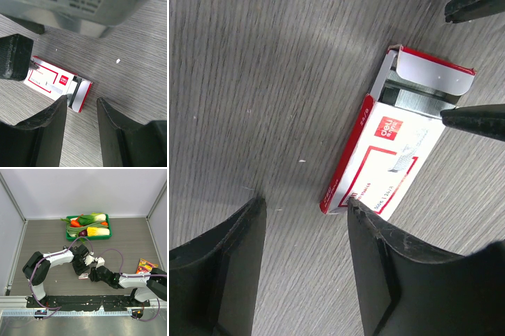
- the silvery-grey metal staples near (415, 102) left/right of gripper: right
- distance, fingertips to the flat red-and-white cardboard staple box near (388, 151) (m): 0.052
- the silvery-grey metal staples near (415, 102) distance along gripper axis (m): 0.014
